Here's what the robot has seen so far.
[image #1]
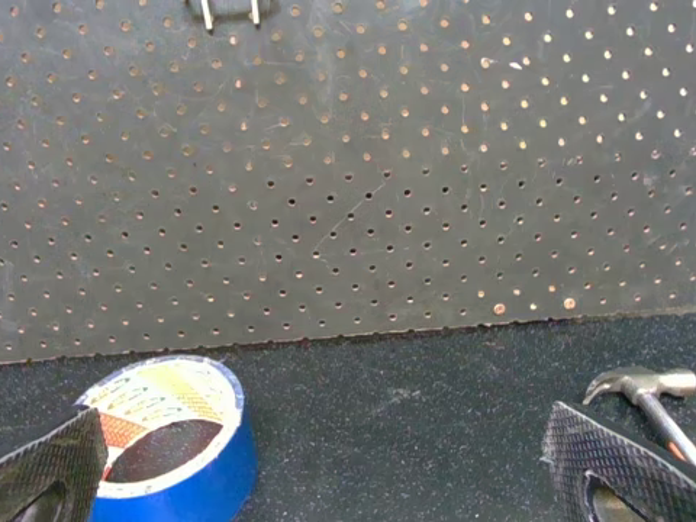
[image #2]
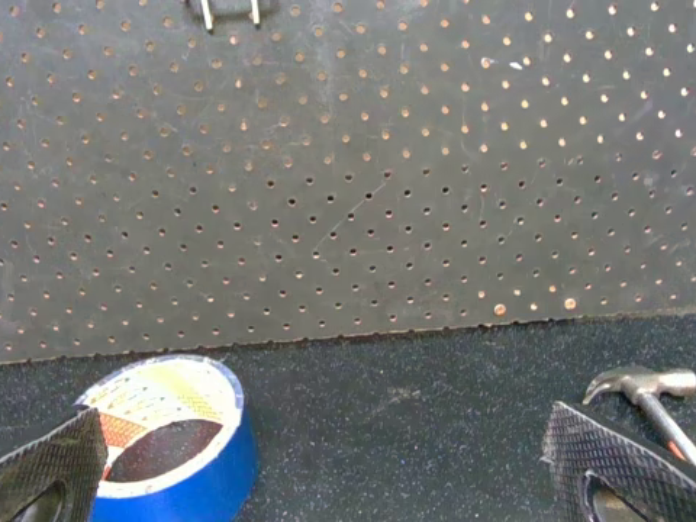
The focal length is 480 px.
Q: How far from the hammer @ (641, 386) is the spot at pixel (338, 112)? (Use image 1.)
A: approx. 244 mm
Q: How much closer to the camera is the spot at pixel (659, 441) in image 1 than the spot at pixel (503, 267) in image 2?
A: 74 mm
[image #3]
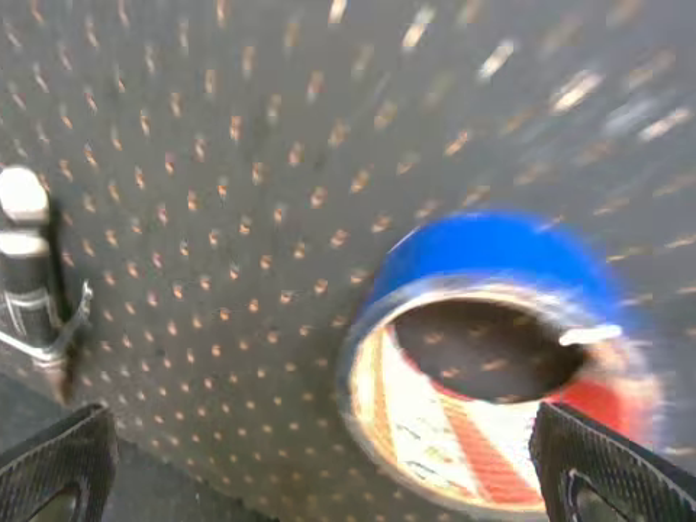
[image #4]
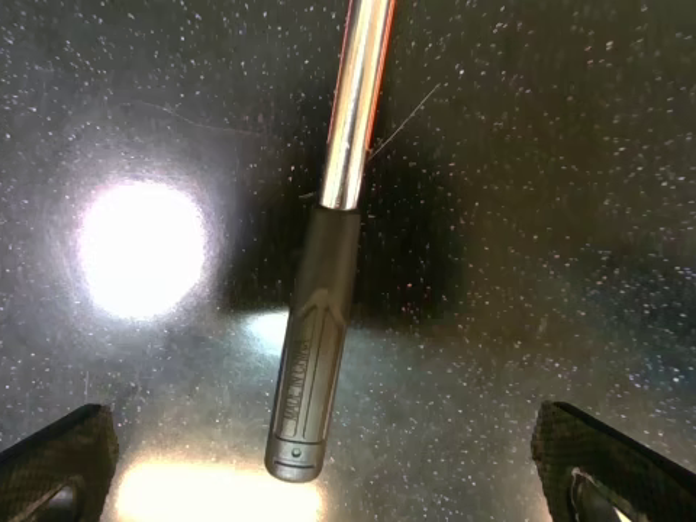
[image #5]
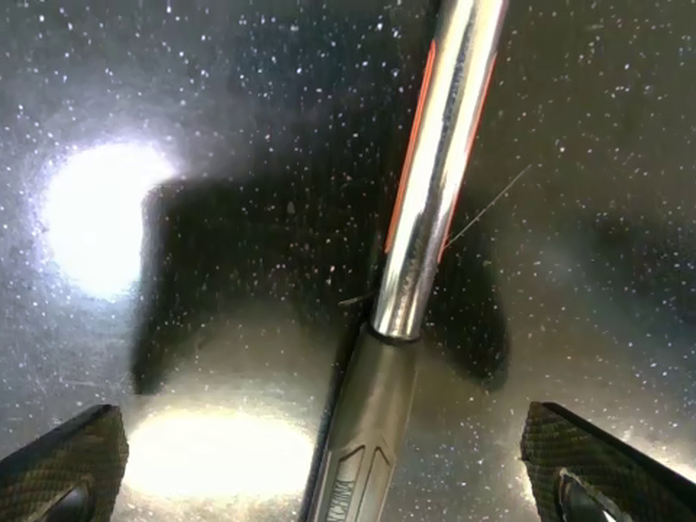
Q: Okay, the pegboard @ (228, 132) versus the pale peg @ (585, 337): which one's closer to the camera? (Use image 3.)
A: the pale peg
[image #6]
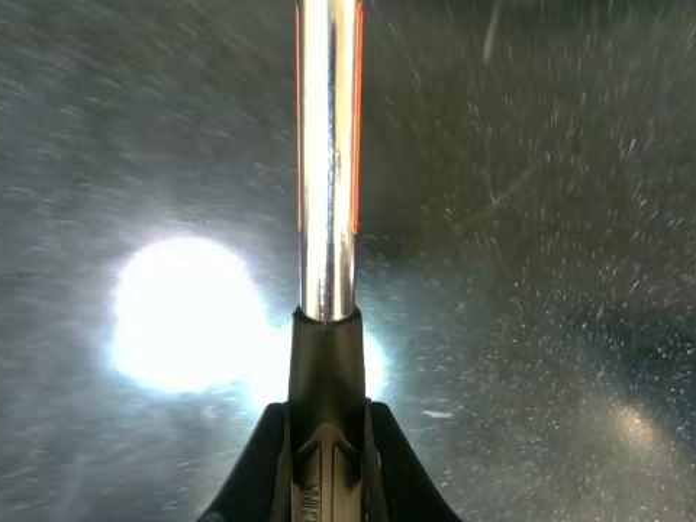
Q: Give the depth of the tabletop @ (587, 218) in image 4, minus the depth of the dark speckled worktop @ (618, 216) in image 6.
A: -77 mm
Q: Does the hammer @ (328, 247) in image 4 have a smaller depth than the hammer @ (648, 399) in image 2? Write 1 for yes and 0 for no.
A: 1
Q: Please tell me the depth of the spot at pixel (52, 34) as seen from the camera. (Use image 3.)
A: approx. 182 mm
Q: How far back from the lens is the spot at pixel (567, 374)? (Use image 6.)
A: approx. 213 mm
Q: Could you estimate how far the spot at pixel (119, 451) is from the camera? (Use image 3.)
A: approx. 304 mm
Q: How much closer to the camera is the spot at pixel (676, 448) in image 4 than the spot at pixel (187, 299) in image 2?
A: 189 mm
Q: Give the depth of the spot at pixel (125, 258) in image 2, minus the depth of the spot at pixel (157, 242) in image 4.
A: 198 mm
